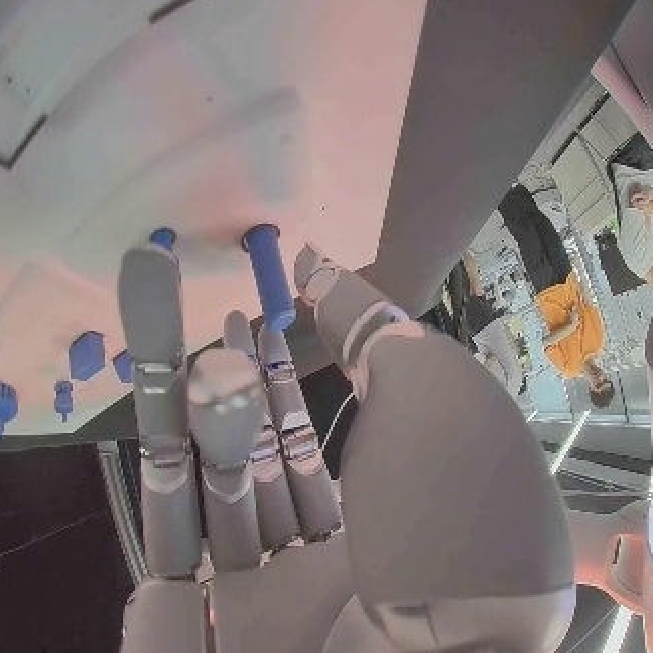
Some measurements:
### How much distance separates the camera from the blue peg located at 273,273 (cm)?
Depth: 12.8 cm.

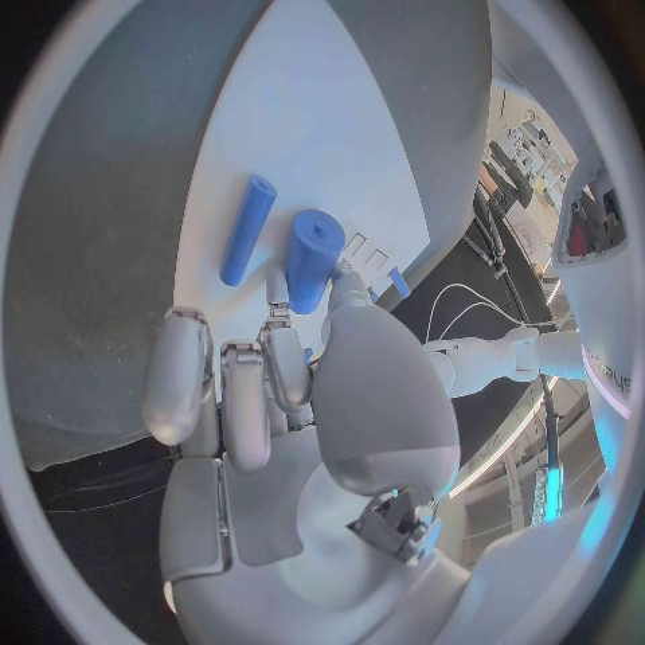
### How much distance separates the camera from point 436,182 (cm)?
Depth: 16.1 cm.

